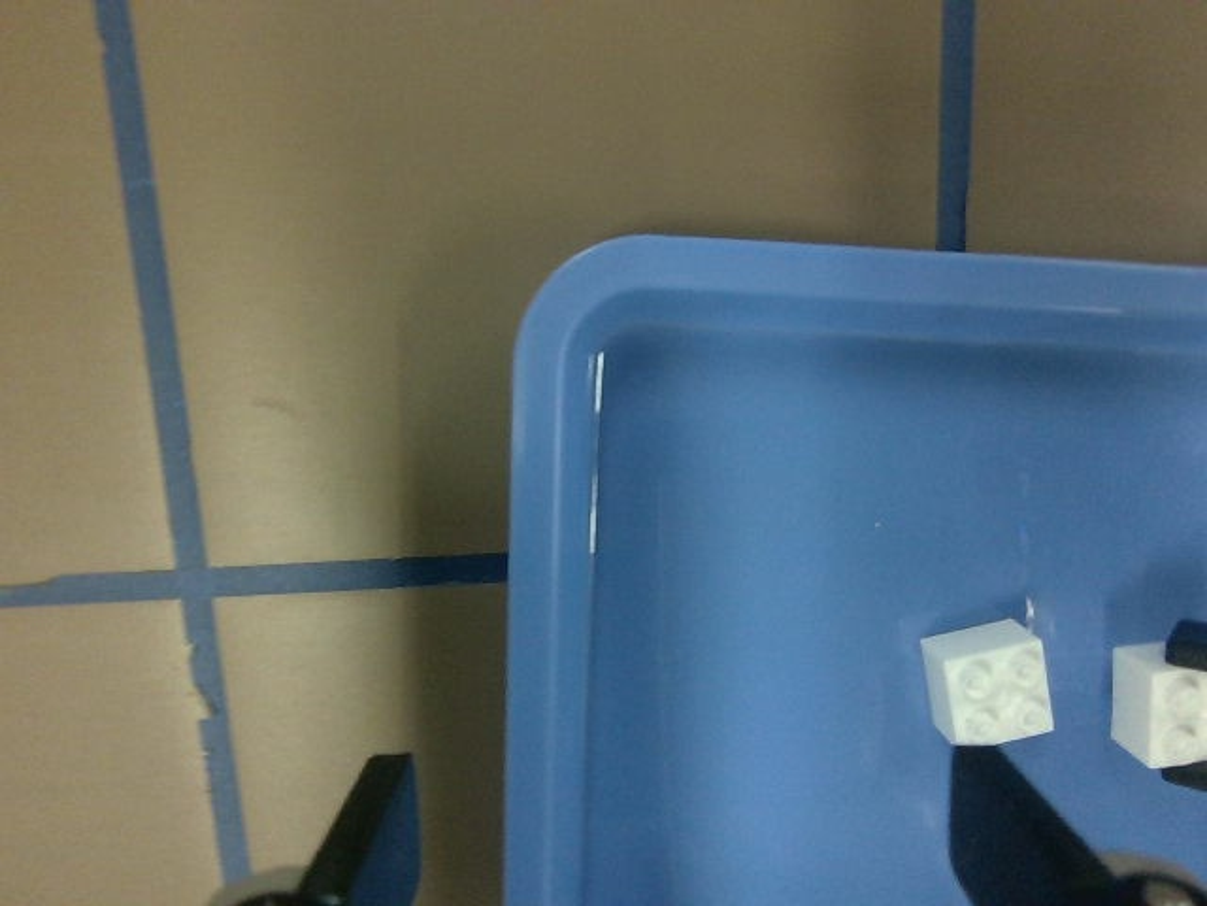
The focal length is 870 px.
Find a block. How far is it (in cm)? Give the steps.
Pixel: (987, 671)
Edge pixels: (928, 694), (1045, 674)
Size in pixels = √((1045 - 928)² + (694 - 674)²) = 119 px
Real size ≈ 3.6 cm
Distance = focal length × real size / size in pixels = 870 × 3.6 / 119 = 26.3 cm
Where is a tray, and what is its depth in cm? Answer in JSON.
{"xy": [802, 461], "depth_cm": 27.8}
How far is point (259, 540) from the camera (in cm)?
27.5
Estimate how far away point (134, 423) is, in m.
0.27
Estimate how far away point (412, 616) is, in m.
0.28
